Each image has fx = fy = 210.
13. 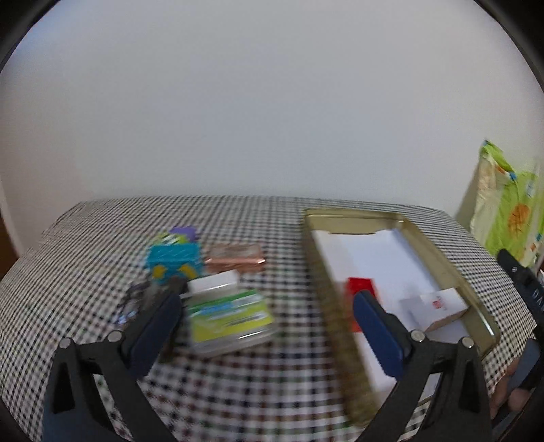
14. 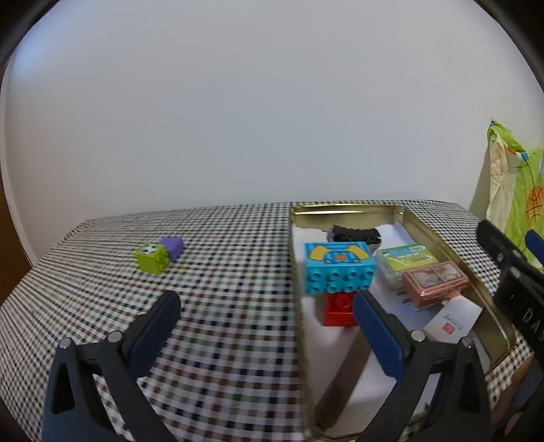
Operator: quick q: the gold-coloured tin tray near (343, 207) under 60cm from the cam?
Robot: Yes
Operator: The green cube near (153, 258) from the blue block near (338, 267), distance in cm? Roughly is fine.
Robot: 22
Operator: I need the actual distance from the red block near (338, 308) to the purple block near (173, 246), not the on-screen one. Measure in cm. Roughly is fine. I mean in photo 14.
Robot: 23
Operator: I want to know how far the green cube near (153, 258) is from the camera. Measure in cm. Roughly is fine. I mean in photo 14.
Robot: 24
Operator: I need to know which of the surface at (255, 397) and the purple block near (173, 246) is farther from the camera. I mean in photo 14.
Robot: purple block near (173, 246)
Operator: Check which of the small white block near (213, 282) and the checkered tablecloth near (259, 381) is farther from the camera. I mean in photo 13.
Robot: small white block
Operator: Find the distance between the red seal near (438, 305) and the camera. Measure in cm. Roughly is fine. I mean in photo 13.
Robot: 16
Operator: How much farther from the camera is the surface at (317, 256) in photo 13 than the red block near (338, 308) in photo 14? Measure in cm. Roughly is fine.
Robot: 7
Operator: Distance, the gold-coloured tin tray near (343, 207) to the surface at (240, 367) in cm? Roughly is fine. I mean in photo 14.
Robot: 24
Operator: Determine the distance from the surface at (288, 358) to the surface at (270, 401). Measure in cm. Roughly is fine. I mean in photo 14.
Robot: 4
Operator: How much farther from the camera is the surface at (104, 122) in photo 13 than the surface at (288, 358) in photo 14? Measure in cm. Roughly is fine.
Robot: 19
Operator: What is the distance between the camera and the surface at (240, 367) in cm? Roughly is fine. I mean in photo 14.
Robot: 14
